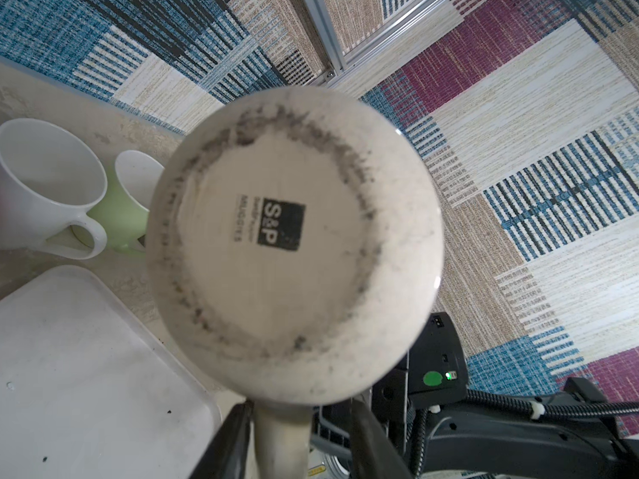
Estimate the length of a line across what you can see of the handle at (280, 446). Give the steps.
Physical size ≈ 1.7 cm
Edges: (254, 445), (309, 449)
Apparent size = √((309 − 254)² + (449 − 445)²) = 55 px
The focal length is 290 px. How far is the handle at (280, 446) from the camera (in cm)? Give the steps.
Distance from the camera = focal length × physical size ÷ apparent size = 290 × 1.7 ÷ 55 = 9.0 cm
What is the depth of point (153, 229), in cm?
7.7
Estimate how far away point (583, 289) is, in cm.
55.7
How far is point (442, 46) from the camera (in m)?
0.667
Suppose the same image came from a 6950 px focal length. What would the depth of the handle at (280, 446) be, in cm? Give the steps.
Distance from the camera = focal length × physical size ÷ apparent size = 6950 × 1.7 ÷ 55 = 214.8 cm
